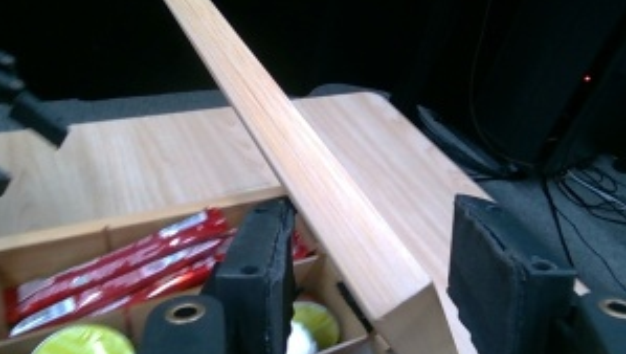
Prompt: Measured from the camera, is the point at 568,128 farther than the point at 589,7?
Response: yes

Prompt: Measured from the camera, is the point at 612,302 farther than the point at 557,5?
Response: no

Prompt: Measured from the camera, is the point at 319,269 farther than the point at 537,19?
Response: no

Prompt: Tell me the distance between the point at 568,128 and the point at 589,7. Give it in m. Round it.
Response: 0.4 metres

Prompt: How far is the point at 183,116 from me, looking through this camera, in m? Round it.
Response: 0.6 metres

